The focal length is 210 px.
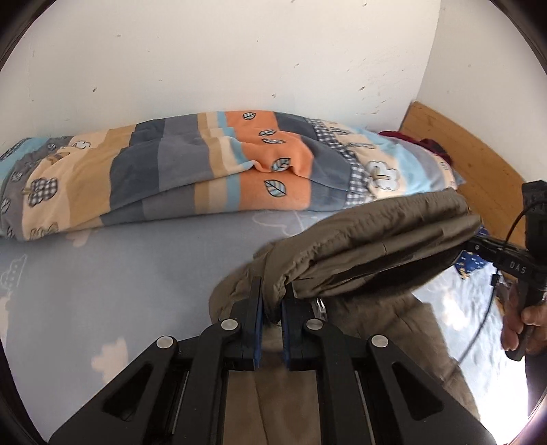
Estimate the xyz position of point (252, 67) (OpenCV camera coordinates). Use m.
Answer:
(-0.076, -0.607, 0.623)

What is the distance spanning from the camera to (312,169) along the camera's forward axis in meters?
0.483

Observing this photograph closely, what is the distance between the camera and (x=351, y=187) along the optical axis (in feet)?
1.722

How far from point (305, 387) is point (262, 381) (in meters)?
0.047

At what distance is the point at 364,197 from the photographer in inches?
21.67

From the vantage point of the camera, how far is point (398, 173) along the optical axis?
528 millimetres

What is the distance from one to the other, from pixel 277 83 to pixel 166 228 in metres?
0.690

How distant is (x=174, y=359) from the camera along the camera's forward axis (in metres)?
0.057

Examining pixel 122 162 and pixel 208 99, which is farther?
pixel 208 99

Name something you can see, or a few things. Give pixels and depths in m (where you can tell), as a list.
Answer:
- olive-brown padded hooded jacket (369, 246): 0.100 m
- pale blue bed sheet (120, 274): 0.310 m
- rolled striped blanket (212, 171): 0.416 m
- wooden headboard (472, 161)

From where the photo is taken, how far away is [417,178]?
541mm

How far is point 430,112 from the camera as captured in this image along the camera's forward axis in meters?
0.789

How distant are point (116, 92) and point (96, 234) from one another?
0.565 m

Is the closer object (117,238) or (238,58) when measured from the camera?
(117,238)

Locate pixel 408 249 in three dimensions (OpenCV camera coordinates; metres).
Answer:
(0.076, 0.011, 0.100)

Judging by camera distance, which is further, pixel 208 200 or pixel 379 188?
pixel 379 188

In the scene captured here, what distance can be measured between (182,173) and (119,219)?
0.172 metres

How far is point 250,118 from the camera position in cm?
65.3
